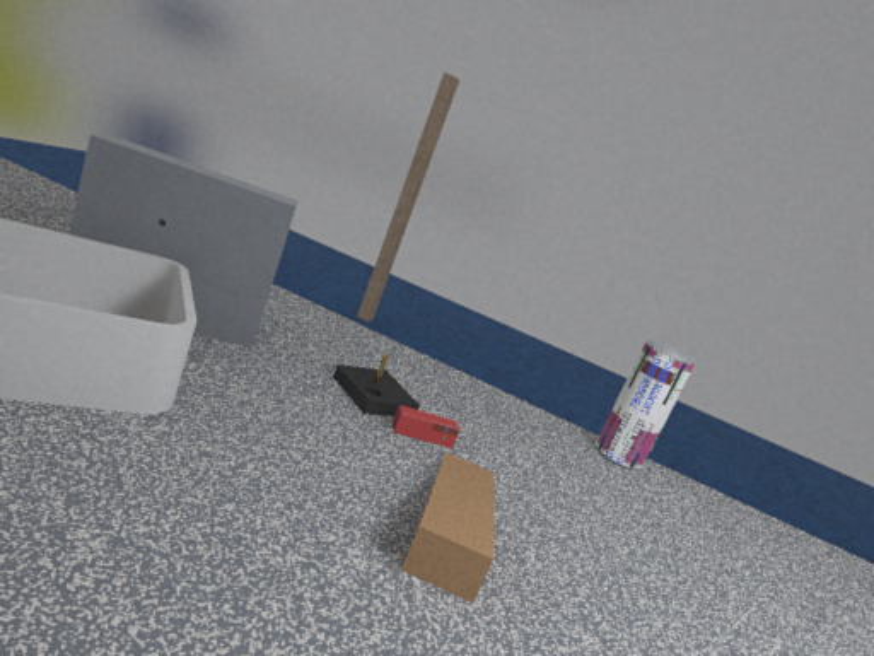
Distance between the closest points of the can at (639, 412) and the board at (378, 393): 22.0 centimeters
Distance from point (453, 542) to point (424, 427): 17.8 centimeters
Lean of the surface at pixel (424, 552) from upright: 0 degrees
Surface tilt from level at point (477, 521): 10 degrees
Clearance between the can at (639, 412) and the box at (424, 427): 19.9 centimeters
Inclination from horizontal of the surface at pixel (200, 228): 90 degrees
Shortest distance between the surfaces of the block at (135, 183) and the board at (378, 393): 8.0 centimeters
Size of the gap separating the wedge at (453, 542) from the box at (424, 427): 0.9 centimeters
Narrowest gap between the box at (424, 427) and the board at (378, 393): 1.5 centimeters
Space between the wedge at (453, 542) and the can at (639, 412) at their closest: 18.3 centimeters
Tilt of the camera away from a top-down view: 76 degrees
